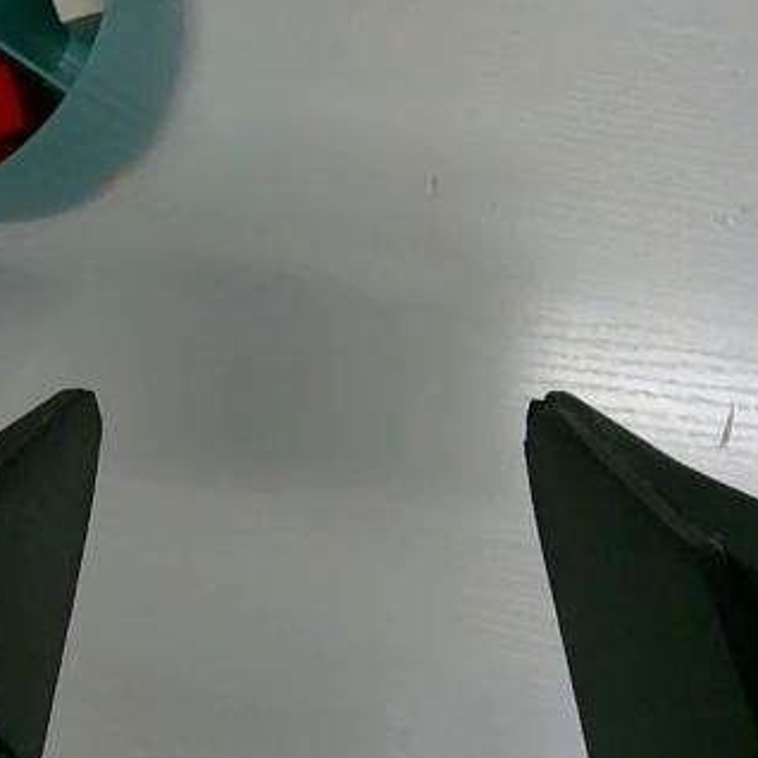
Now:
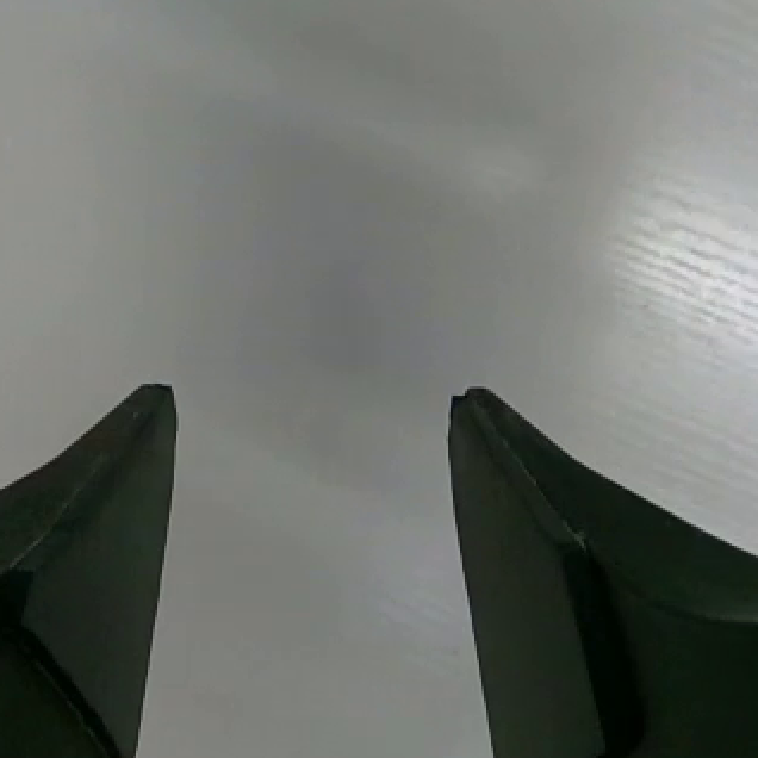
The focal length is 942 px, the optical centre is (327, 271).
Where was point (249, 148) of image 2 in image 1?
[130, 404]
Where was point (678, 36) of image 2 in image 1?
[422, 253]
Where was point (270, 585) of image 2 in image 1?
[225, 756]
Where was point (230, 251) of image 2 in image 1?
[133, 487]
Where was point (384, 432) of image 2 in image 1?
[286, 601]
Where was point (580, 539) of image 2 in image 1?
on the gripper
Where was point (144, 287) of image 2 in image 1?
hidden
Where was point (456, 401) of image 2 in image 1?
on the gripper
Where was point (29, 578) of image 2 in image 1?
on the gripper
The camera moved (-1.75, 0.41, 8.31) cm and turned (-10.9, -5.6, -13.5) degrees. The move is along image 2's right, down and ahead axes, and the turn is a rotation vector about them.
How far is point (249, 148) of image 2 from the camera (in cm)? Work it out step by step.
Match in image 1: (130, 404)
Lens distortion: small
Corrected for the turn = (130, 404) rotated by (10.9, 5.6, 13.5) degrees = (220, 187)
Shift in y = 187 - 148 = 39 px
Pixels from centre = 187 - 271 = -84 px
Depth = (focal length × move down - pixels from centre × move ahead) / shift = (942 × 0.41 - (-84) × 8.31) / 39 = (386.22 - (-698.04)) / 39 = 1084.26 / 39 = 27.8 cm
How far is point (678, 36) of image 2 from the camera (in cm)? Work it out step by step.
Match in image 1: (422, 253)
Lens distortion: small
Corrected for the turn = (422, 253) rotated by (10.9, 5.6, 13.5) degrees = (542, 106)
Shift in x = 542 - 678 = -136 px
Pixels from centre = 542 - 327 = 215 px
Depth = (focal length × move right - pixels from centre × move ahead) / shift = (942 × (-1.75) - 215 × 8.31) / (-136) = (-1648.5 - 1786.65) / (-136) = -3435.15 / (-136) = 25.3 cm
